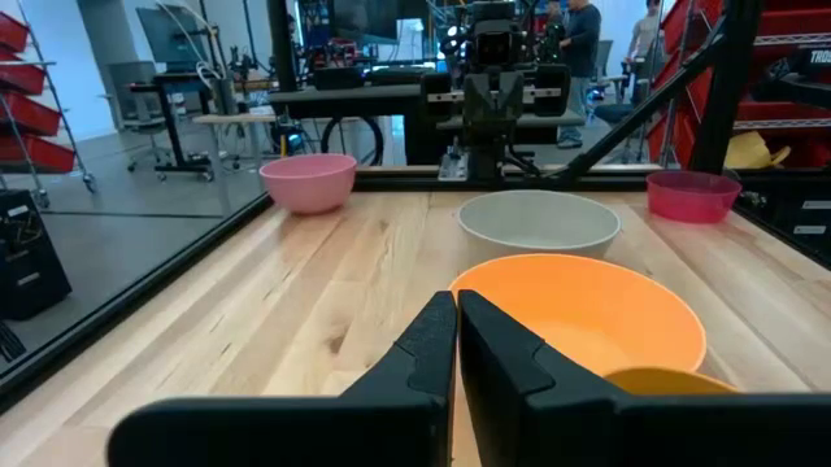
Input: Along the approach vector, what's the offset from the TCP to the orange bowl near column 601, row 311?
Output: 0.209 metres
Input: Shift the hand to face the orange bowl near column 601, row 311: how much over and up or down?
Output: 0.140 metres right, 0.121 metres down
